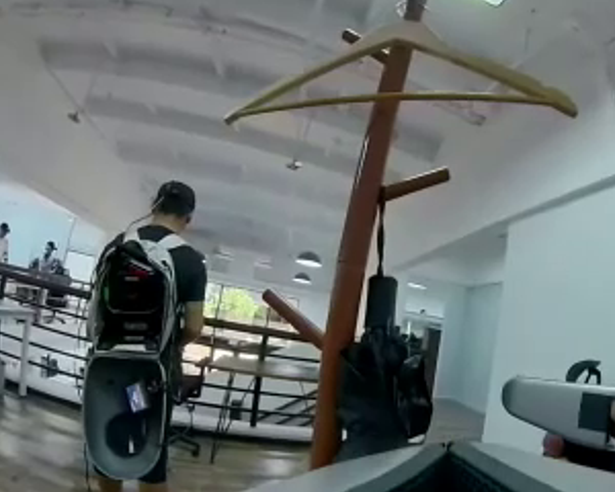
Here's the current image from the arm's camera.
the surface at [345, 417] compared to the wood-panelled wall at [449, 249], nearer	no wood-panelled wall in this image
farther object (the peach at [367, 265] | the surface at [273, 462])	can't see any peach
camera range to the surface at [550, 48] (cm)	175
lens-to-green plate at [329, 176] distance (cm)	no green plate in view
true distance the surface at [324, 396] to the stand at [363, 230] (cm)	18
